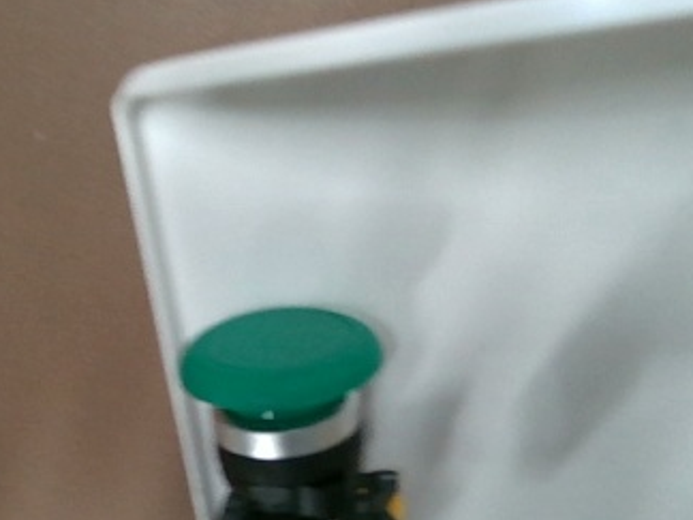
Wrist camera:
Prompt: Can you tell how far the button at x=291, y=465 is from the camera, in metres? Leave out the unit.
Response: 0.167

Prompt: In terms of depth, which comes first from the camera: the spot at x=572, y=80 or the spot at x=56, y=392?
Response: spot at x=572, y=80

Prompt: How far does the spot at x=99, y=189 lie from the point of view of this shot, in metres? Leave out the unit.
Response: 0.247

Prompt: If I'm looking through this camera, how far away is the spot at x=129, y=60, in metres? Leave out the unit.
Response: 0.239

